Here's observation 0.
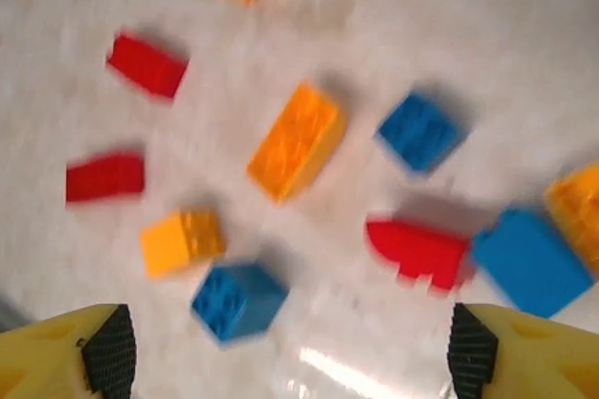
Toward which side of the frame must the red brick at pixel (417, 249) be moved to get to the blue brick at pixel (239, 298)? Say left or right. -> Left
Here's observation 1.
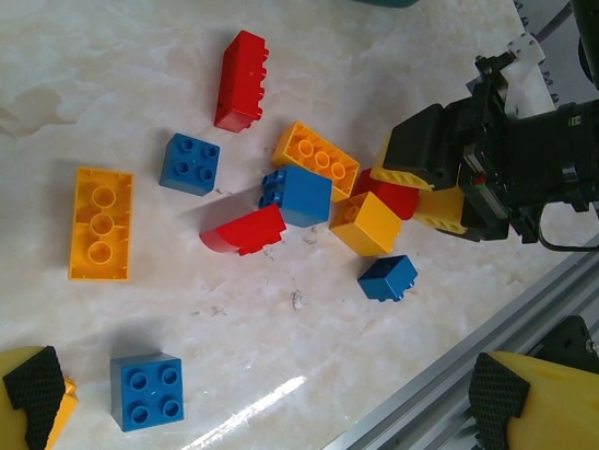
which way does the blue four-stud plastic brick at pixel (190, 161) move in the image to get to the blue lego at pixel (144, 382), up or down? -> Down
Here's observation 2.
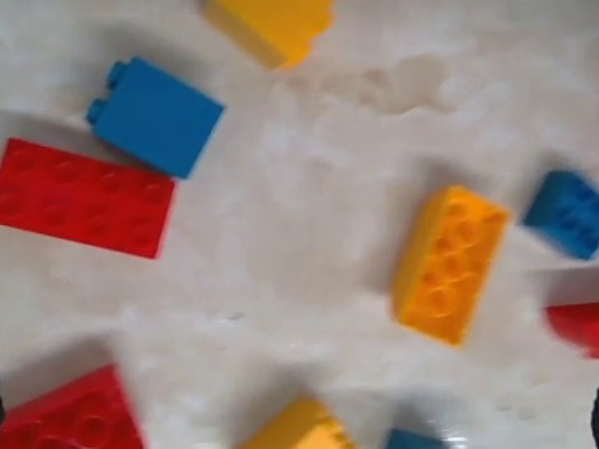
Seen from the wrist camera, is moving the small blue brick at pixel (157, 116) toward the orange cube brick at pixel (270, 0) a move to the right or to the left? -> Right
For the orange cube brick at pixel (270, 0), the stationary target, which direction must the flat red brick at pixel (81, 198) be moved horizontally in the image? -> Right
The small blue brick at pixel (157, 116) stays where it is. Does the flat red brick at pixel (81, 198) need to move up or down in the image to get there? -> Up
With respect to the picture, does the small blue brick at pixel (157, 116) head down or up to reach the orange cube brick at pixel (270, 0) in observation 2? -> Up
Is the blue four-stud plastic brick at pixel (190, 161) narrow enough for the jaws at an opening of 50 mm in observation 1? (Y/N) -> Y
